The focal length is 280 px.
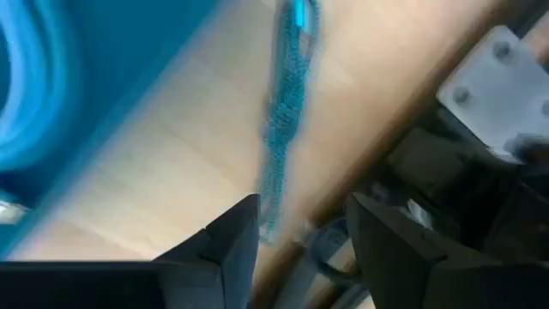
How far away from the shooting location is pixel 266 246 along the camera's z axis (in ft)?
0.66

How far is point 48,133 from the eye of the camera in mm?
155

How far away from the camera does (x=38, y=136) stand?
0.504 ft

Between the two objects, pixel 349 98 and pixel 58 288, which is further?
pixel 349 98

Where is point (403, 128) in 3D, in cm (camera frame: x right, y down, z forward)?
(8.3, -1.8, 17.8)

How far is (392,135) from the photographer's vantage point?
0.592ft

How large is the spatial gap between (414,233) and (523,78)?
0.15 meters

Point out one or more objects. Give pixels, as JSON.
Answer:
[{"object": "braided teal-grey cable", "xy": [287, 103]}]

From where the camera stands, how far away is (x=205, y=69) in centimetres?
15.8

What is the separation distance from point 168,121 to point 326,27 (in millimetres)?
108

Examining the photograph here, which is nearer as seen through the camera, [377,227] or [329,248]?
[377,227]

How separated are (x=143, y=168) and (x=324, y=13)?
0.470ft

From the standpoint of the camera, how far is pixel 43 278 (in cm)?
3.4

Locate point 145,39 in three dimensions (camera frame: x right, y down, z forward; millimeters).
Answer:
(-71, -63, 149)

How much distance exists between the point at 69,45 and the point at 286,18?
11.8cm

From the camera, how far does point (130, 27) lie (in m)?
0.15

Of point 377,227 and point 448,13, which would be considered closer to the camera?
point 377,227

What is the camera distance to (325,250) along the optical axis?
18.4 centimetres
